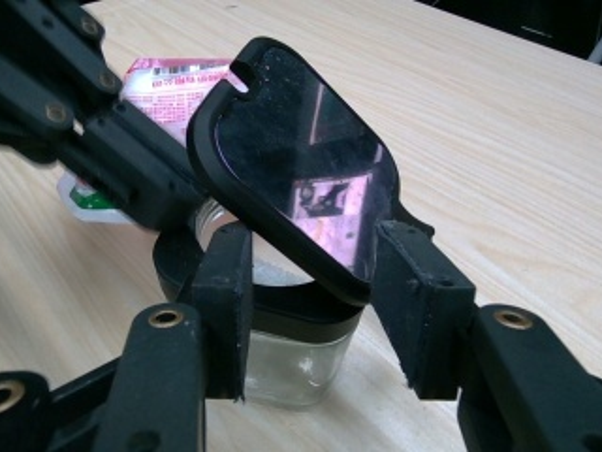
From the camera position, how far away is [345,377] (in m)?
0.196

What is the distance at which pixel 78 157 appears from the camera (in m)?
0.114

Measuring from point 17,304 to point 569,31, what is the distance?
6.827 ft

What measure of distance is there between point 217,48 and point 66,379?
0.347 m

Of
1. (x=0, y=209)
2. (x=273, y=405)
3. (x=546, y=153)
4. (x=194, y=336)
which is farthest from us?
(x=546, y=153)

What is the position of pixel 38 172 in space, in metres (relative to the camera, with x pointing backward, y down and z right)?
(-0.270, -0.037, -0.181)

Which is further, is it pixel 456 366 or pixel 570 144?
pixel 570 144

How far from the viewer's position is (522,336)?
2.61 inches

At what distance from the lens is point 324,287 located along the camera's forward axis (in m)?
0.131

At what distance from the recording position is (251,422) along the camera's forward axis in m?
0.177

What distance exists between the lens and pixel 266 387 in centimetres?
18.5

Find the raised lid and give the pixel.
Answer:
[294, 161]

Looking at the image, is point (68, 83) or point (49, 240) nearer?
point (68, 83)

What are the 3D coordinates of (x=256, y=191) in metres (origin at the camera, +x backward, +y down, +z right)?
(-0.116, -0.010, -0.013)

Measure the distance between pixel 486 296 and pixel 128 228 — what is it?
0.214 m

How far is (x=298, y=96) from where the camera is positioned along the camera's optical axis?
14.5cm

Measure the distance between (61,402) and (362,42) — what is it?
0.472 metres

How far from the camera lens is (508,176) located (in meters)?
0.316
